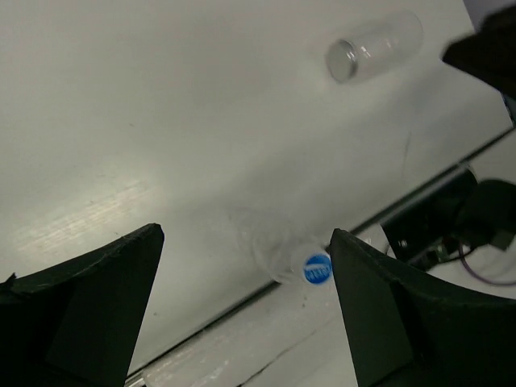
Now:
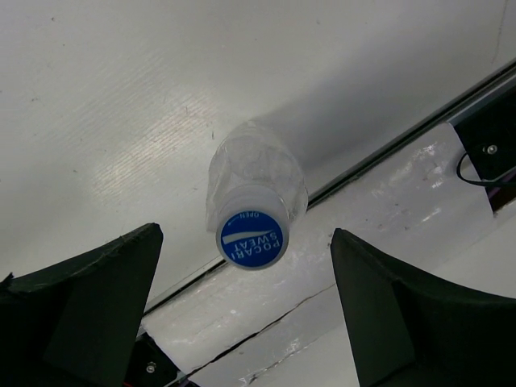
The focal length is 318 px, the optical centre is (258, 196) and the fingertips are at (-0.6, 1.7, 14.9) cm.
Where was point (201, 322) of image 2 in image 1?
[197, 373]
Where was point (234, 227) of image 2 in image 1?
[310, 261]
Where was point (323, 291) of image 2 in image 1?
[297, 345]
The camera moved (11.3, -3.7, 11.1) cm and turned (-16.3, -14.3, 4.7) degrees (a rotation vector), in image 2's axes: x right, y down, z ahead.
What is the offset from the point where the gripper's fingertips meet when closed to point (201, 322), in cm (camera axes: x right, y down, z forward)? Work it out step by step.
Same point in image 1: (197, 373)
Lens distortion: small
Without the rotation = (197, 373) rotated by (16.3, 14.3, -4.7) degrees = (289, 268)
Disparity in x = 289 − 201 = 88 px
Pixels from centre = 289 − 258 = 31 px
Depth = (focal length × move right − pixels from centre × move ahead) / disparity = (318 × 11.3 − 31 × 11.1) / 88 = (3593.4 − 344.1) / 88 = 3249.3 / 88 = 36.9 cm
Right of the camera = (x − centre x) × depth / focal length = (201 − 258) × 36.9 / 318 = -6.6 cm
Down from the camera = (y − centre y) × depth / focal length = (322 − 196) × 36.9 / 318 = 14.6 cm
Offset = (right, down, depth) − fingertips = (-6.6, 14.6, 36.9) − (-0.6, 1.7, 14.9) = (-6.0, 12.9, 22.0) cm
Between the fingers? no
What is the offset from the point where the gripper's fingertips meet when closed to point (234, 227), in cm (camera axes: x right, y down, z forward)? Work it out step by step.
Same point in image 1: (310, 261)
Lens distortion: small
Without the rotation = (310, 261) rotated by (16.3, 14.3, -4.7) degrees = (397, 162)
Disparity in x = 397 − 234 = 163 px
Pixels from centre = 397 − 258 = 139 px
Depth = (focal length × move right − pixels from centre × move ahead) / disparity = (318 × 11.3 − 139 × 11.1) / 163 = (3593.4 − 1542.9) / 163 = 2050.5 / 163 = 12.6 cm
Right of the camera = (x − centre x) × depth / focal length = (234 − 258) × 12.6 / 318 = -1.0 cm
Down from the camera = (y − centre y) × depth / focal length = (227 − 196) × 12.6 / 318 = 1.2 cm
Offset = (right, down, depth) − fingertips = (-1.0, 1.2, 12.6) − (-0.6, 1.7, 14.9) = (-0.4, -0.5, -2.3) cm
Between the fingers? no
